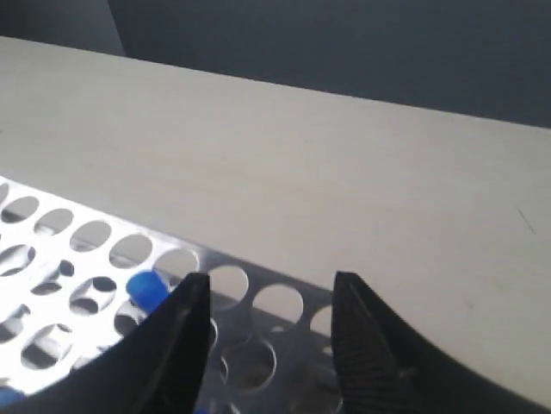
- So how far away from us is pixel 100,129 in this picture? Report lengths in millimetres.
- Looks like 446mm.
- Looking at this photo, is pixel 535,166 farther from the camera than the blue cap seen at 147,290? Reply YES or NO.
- YES.
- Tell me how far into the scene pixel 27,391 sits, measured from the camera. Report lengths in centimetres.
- 15.6cm or so.
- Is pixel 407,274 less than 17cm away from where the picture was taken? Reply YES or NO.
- NO.
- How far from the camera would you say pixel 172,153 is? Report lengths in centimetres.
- Roughly 40.6cm.
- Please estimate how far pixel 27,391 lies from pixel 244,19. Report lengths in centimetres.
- roughly 73.2cm
